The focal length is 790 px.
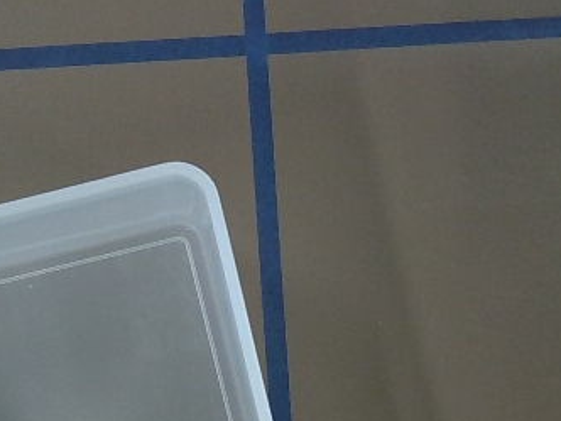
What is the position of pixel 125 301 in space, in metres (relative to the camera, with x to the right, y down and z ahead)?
(-0.070, 0.041, 0.353)

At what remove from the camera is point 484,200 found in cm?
37.3

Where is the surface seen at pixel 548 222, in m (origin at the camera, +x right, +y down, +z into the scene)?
(0.124, 0.006, 0.374)

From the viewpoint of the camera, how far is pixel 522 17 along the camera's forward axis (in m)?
0.384

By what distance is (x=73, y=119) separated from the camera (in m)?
0.362

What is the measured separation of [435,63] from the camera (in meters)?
0.378

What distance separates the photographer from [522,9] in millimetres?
384

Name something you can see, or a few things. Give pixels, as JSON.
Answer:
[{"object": "box wall", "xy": [240, 359]}]

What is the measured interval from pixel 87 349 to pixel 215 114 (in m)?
0.123

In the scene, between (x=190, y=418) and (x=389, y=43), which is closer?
(x=190, y=418)

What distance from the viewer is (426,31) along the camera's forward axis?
1.246 ft

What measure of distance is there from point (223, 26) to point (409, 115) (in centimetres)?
9.5

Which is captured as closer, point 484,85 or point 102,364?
point 102,364

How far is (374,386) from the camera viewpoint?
0.359m

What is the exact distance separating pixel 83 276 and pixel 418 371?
0.160 meters

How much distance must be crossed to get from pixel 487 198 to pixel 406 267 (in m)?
0.050

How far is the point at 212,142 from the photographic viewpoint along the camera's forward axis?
36.5cm
